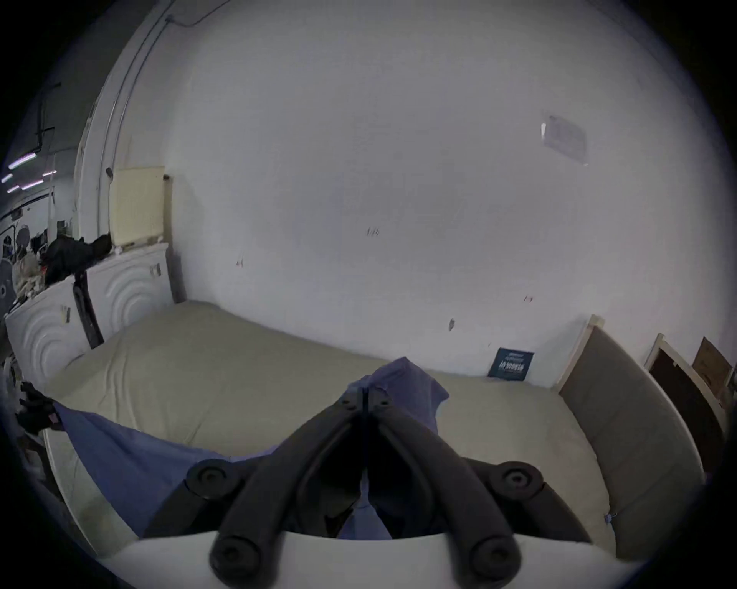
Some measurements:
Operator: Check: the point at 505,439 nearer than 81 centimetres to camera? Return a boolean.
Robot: true
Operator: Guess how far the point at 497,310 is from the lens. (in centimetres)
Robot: about 71.1 centimetres
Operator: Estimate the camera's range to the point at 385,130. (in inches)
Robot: about 24.0 inches
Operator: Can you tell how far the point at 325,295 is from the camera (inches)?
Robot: about 34.0 inches
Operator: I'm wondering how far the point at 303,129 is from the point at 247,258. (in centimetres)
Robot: about 62.3 centimetres
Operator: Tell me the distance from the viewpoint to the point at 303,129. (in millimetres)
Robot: about 667 millimetres
